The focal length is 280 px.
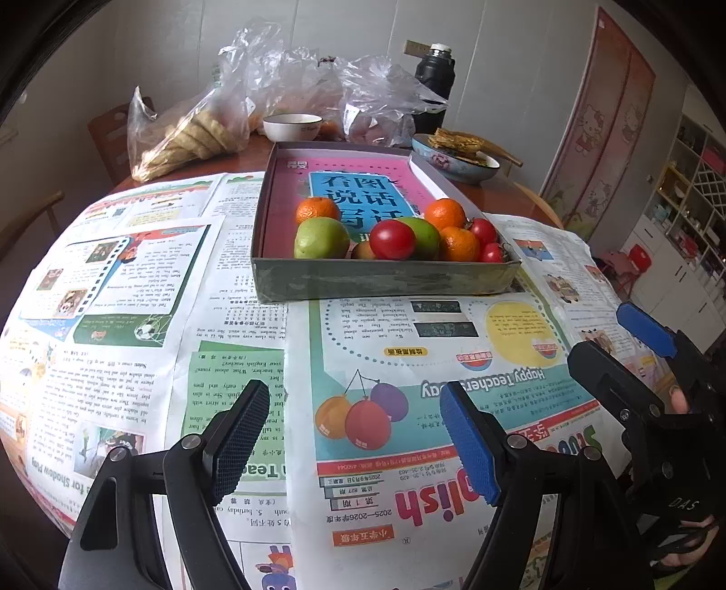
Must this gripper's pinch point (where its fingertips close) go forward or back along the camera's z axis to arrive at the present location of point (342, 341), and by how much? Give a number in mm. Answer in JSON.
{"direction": "forward", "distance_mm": 55}

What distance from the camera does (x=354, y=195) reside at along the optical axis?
314 mm

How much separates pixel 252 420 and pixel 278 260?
10.8 centimetres

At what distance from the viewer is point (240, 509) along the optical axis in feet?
0.344

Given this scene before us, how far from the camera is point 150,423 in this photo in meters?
0.122

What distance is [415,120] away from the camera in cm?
59.4

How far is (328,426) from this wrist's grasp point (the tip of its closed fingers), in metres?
0.036

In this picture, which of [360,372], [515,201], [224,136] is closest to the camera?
[360,372]

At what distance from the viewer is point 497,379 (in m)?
0.180

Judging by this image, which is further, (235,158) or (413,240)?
(235,158)

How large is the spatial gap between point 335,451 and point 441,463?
6.0 cm

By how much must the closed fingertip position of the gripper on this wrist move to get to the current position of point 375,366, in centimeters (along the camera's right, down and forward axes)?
(1.2, 0.0, 4.4)

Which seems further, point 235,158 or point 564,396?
point 235,158

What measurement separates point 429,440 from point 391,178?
13.90 inches

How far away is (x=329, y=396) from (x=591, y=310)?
0.338 metres

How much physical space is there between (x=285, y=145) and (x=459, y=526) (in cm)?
47.9

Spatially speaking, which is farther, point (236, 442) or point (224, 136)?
point (224, 136)

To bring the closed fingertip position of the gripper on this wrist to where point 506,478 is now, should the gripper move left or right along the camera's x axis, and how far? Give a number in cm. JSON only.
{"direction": "right", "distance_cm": 4.3}

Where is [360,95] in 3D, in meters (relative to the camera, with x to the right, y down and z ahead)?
(0.005, -0.408, 0.417)

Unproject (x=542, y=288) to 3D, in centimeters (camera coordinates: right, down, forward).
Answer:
(21.1, -2.5, 27.0)

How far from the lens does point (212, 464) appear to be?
6.2 centimetres

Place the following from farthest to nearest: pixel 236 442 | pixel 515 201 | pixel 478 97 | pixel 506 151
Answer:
1. pixel 506 151
2. pixel 478 97
3. pixel 515 201
4. pixel 236 442

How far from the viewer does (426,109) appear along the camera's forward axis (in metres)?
0.415

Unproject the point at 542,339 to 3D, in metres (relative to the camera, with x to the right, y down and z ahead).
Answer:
(0.170, 0.026, 0.215)

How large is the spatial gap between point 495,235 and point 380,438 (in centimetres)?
20.8

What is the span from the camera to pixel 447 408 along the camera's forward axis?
10.7cm

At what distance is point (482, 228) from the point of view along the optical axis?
0.236 meters
